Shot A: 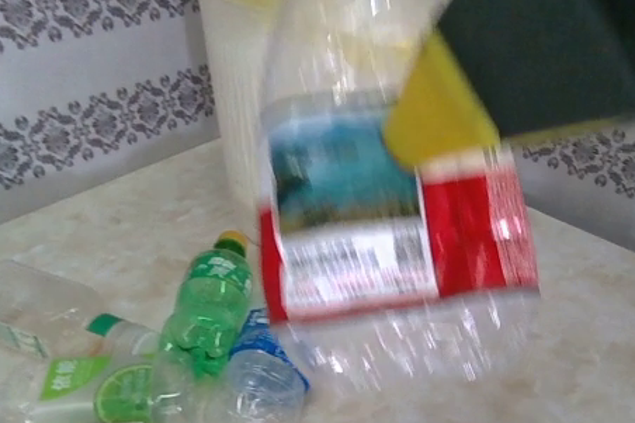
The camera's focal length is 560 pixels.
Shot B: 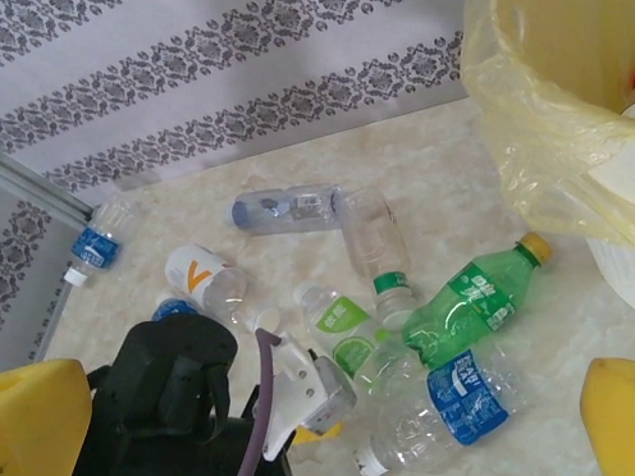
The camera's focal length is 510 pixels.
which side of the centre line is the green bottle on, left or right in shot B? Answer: right
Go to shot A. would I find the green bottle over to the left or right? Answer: left
